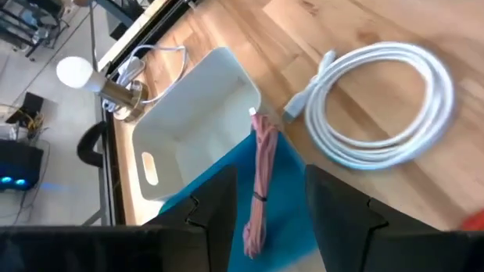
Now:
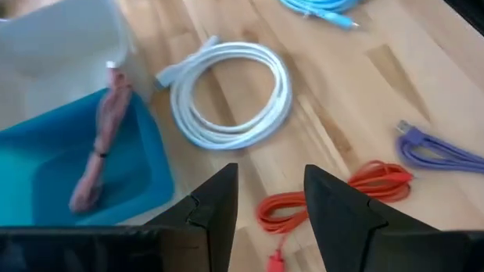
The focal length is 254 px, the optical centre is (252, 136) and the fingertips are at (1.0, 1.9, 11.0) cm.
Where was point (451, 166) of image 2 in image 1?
out of view
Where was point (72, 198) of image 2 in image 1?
[245, 244]
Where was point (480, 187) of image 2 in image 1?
out of view
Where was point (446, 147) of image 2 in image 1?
out of view
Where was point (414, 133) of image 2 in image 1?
out of view
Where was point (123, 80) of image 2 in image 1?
[267, 121]
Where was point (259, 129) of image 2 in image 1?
[426, 135]
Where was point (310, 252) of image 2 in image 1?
out of view
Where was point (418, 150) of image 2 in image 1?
out of view
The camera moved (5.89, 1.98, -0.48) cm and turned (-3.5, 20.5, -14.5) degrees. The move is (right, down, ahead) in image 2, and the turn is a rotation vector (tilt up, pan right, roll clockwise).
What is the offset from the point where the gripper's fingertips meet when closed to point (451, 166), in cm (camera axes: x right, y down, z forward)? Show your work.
In image 1: out of view, so can't triangulate
Depth by eye: about 24.5 cm
Right of the camera: about 19.5 cm
Down from the camera: about 2.9 cm
From the fingertips = (right, down, depth) - fingertips = (19.5, 2.9, 24.5) - (1.0, 1.9, 11.0) = (18.5, 1.0, 13.5) cm
Between the fingers? no
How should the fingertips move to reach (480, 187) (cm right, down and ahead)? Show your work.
In image 1: out of view, so can't triangulate
Depth by eye: about 24.3 cm
Right of the camera: about 22.1 cm
Down from the camera: about 5.0 cm
From the fingertips = (right, down, depth) - fingertips = (22.1, 5.0, 24.3) - (1.0, 1.9, 11.0) = (21.1, 3.1, 13.3) cm
Between the fingers? no
